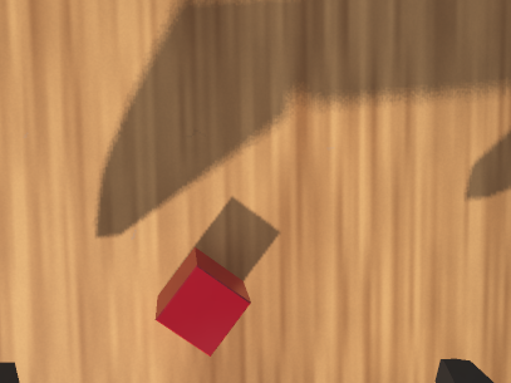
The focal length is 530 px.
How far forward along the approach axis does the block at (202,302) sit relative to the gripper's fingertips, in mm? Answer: 23 mm.
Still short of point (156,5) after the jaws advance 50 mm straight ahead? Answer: Yes.
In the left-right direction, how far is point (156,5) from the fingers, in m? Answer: Left 0.022 m.
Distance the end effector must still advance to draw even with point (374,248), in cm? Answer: 5.0 cm.
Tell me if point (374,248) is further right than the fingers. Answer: Yes.
